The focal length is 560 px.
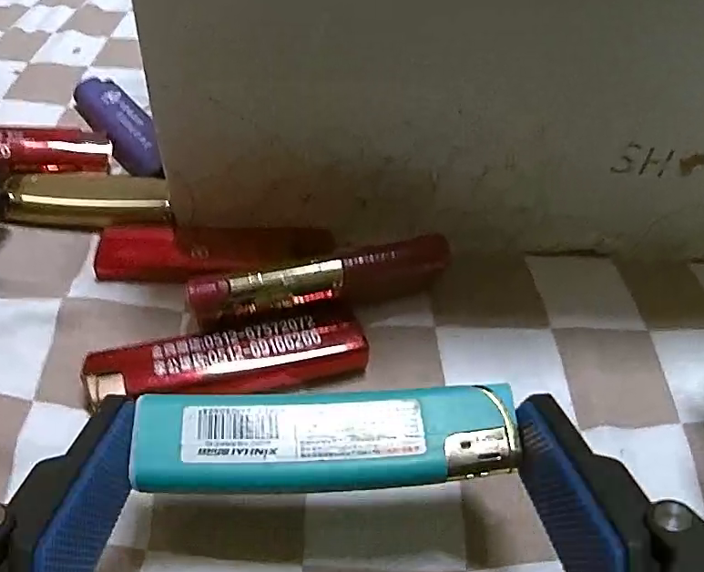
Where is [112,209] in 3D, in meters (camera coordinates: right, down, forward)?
(-0.085, -0.027, 0.184)

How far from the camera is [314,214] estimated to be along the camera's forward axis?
0.185 meters

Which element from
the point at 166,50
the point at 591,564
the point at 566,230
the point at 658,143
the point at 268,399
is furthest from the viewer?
the point at 566,230

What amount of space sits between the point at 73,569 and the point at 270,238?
128 mm

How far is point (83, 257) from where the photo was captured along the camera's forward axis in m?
0.175

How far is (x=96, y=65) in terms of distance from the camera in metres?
0.251

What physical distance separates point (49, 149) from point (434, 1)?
0.515 feet

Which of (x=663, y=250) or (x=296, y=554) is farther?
(x=663, y=250)

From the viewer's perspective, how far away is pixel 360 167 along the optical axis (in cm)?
16.9

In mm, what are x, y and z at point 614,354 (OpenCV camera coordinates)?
(86, 23, 168)

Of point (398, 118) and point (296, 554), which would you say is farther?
point (398, 118)

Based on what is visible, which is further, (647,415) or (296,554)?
(647,415)

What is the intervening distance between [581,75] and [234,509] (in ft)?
0.483

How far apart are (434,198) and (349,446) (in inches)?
3.86

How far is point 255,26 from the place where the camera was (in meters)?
0.130

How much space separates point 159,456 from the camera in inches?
4.00

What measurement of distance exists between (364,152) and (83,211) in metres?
0.102

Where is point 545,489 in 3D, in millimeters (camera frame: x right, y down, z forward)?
(37, 39, 98)

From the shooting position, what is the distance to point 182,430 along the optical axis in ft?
0.345

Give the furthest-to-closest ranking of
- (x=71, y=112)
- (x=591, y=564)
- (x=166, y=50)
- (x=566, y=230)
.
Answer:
(x=71, y=112) > (x=566, y=230) > (x=166, y=50) > (x=591, y=564)

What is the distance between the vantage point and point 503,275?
0.189 meters

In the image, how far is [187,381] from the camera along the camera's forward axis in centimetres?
14.0
